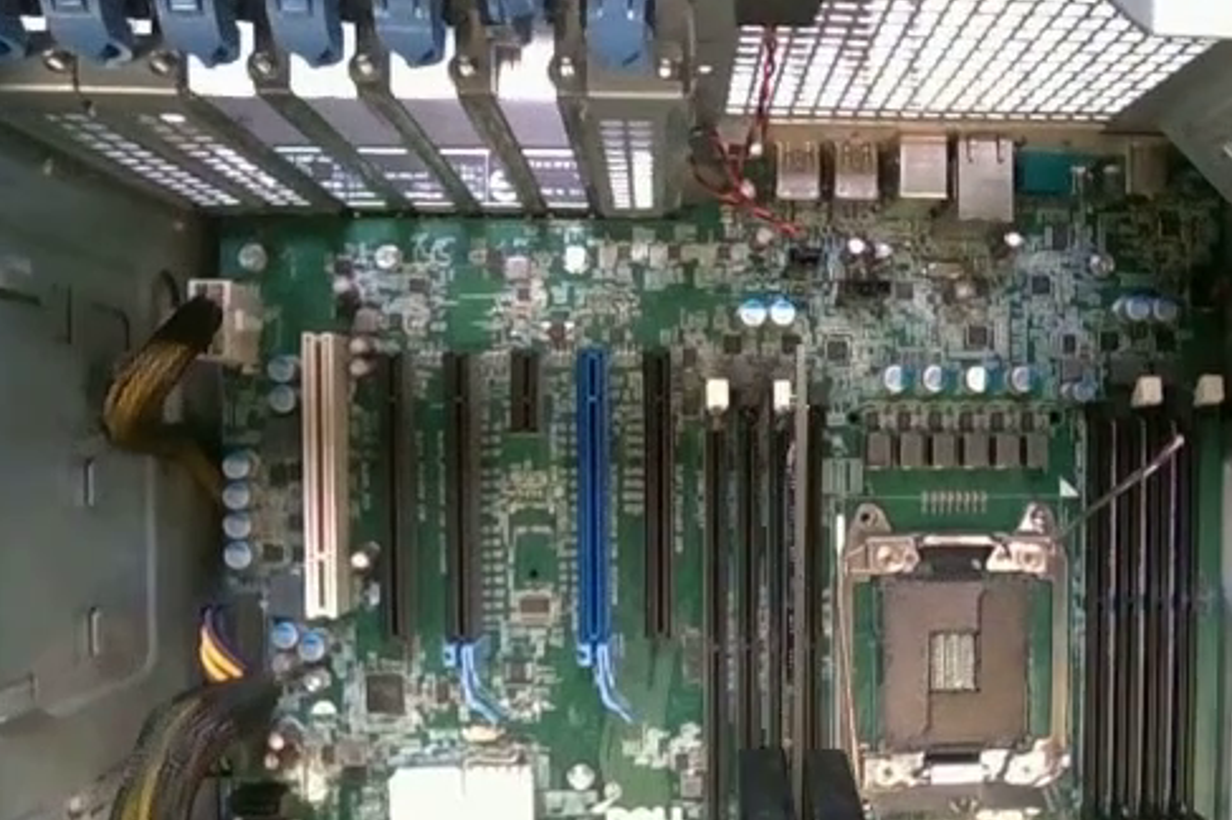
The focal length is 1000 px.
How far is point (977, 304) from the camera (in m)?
0.32
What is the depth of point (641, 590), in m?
0.32
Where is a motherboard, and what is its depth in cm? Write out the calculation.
Pixel: (608, 504)
Endpoints: (225, 582), (1192, 518)
Size in the image = √((1192 - 225)² + (582 - 518)²) = 969 px
Physical size ≈ 31.0 cm
Distance from the camera = focal length × physical size / size in the image = 1000 × 31.0 / 969 = 32.0 cm
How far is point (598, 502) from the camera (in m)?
0.31
